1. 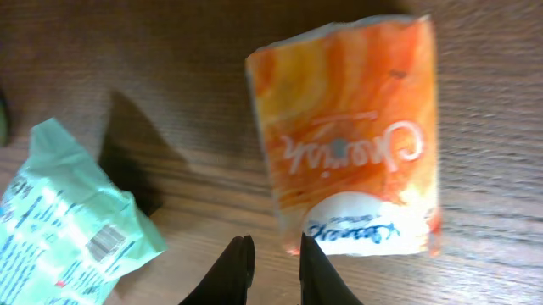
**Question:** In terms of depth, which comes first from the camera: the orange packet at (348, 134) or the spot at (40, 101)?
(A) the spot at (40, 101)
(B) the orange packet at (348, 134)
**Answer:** B

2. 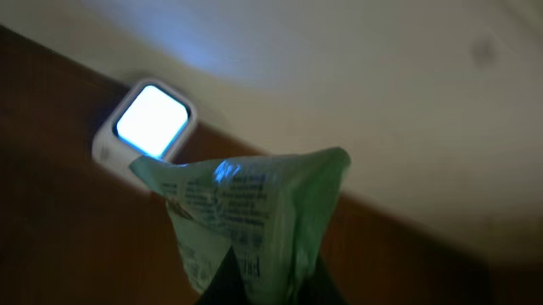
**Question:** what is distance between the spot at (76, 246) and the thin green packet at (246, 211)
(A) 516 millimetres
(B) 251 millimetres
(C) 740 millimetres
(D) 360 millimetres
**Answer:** D

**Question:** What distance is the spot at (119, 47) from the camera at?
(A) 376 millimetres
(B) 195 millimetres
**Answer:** A

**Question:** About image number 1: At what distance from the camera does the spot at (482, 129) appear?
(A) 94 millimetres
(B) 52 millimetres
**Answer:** A

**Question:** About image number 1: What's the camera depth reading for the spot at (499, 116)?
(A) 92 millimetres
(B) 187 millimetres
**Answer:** A

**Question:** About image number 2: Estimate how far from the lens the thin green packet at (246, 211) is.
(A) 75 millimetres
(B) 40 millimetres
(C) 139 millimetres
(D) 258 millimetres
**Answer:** A

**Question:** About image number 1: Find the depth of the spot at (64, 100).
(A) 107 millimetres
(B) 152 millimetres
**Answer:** B

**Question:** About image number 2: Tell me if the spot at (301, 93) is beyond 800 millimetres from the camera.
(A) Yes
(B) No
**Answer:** B

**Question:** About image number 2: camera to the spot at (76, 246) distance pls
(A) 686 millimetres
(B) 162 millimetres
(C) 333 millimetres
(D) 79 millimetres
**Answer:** C

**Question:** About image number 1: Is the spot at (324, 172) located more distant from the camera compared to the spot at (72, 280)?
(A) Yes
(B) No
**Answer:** B

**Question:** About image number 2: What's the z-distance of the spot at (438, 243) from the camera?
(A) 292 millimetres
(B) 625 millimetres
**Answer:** B

